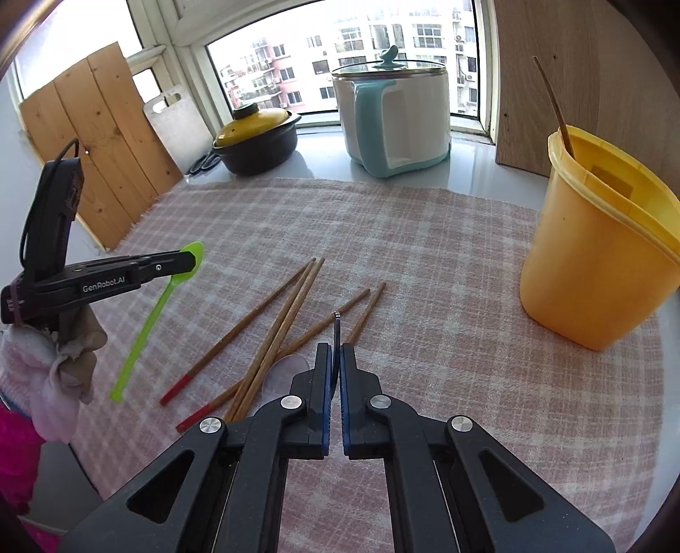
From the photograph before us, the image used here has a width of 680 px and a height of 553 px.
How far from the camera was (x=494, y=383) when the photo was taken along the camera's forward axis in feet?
0.527

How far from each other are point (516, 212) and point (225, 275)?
358mm

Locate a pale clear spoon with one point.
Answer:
[285, 370]

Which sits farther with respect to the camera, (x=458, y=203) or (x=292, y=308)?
(x=458, y=203)

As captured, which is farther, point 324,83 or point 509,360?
point 324,83

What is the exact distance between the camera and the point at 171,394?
20.3 centimetres

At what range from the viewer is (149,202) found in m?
0.488

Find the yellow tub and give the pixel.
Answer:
(595, 255)

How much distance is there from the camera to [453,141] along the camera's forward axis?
1.281ft

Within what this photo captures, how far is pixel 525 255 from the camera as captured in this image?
219mm

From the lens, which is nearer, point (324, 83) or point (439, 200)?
point (439, 200)

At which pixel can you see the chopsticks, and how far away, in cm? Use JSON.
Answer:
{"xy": [276, 323], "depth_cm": 21.9}

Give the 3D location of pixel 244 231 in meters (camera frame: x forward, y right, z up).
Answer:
(0.329, -0.121, 0.069)

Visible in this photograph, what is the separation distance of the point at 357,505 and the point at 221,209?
416 mm

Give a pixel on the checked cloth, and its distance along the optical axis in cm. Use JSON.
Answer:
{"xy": [425, 238], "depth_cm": 25.8}

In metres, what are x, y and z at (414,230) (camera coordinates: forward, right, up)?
(0.267, 0.084, 0.056)

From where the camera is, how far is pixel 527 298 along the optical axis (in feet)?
0.587

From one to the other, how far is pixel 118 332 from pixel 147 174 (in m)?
0.399

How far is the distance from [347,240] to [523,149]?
1.058 feet

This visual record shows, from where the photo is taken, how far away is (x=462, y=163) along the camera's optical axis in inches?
13.36

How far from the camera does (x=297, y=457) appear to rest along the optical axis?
2.68 inches
